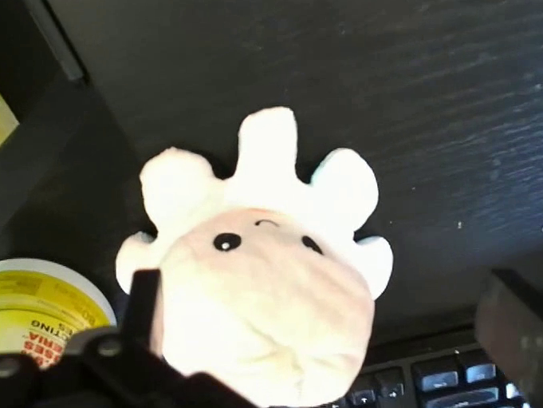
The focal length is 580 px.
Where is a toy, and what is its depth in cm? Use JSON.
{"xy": [266, 304], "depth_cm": 25.5}
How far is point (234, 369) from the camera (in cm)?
25.6
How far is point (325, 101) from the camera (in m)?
0.322
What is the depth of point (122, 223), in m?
0.354
